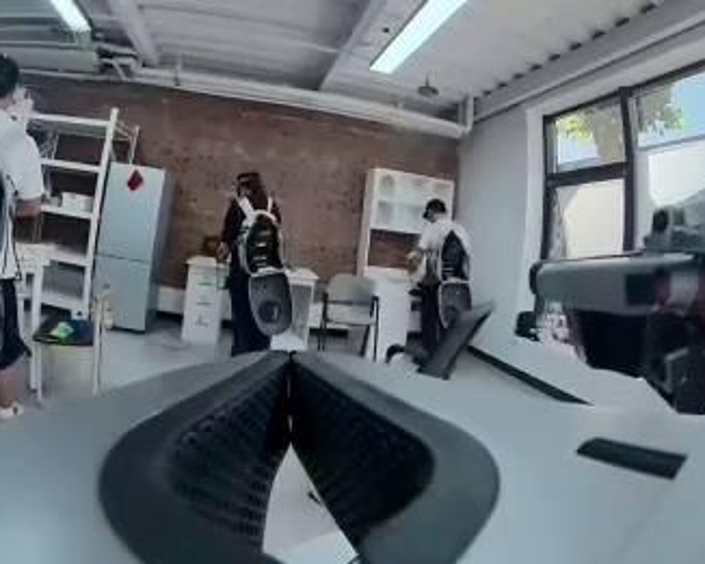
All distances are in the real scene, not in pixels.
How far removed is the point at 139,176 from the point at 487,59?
3.332m

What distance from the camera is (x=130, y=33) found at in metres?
1.827

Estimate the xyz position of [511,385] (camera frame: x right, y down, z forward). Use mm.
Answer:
(1393, 948, 2890)

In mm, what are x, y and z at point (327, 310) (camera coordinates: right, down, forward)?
(-225, 263, 3072)

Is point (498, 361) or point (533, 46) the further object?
point (498, 361)

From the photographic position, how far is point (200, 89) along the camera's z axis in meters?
2.609

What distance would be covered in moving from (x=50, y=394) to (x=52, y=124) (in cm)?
245.9

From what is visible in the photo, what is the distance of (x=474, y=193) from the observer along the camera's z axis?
3.710m

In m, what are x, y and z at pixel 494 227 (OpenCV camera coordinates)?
(1.523, -0.521, 3.422)

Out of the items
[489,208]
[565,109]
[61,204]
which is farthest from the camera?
[489,208]

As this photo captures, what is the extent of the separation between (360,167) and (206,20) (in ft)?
7.310

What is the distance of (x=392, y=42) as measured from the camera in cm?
183.3

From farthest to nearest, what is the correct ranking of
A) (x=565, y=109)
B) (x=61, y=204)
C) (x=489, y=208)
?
(x=489, y=208) → (x=565, y=109) → (x=61, y=204)

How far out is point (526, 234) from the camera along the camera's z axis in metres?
3.046

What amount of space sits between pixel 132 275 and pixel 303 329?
1618 millimetres

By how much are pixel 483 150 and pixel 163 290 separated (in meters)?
3.869

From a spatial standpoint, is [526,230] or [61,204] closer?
[61,204]

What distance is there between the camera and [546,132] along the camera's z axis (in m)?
2.985

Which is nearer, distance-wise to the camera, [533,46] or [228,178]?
[533,46]

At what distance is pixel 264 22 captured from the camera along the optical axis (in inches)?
81.63

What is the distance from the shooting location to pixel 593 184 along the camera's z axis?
2.701m

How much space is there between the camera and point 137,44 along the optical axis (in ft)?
6.653

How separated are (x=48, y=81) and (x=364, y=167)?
3.817 m
